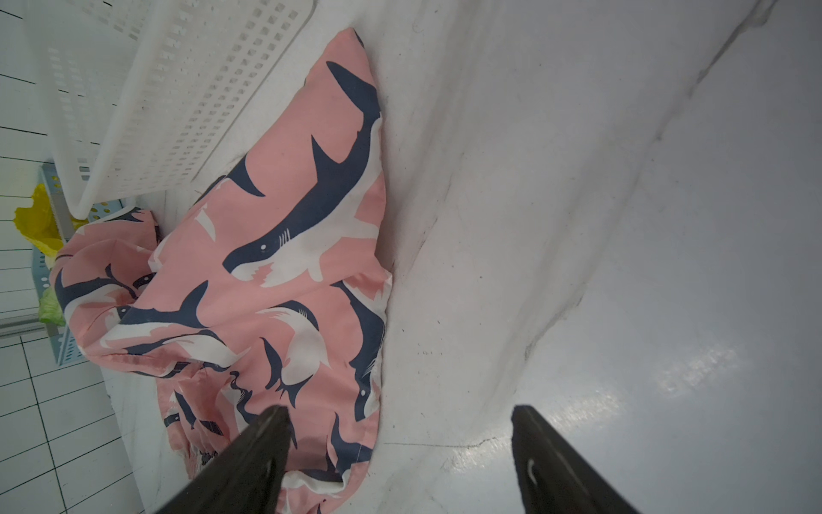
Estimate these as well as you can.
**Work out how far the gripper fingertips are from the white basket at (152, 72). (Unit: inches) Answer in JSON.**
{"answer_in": 10.6}

